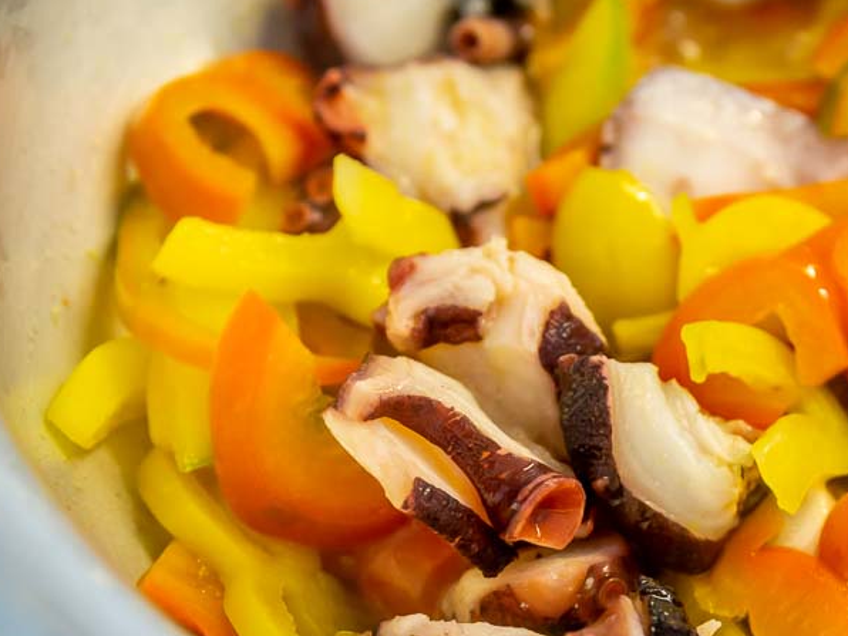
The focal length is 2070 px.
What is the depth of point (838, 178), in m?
0.324
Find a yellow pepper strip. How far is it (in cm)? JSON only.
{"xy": [249, 591], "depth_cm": 26.3}
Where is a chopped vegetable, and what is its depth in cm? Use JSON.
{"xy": [286, 440], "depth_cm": 27.3}
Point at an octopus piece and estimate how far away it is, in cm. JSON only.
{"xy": [722, 141], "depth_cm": 32.1}
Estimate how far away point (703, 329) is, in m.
0.280
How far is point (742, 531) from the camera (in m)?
0.277
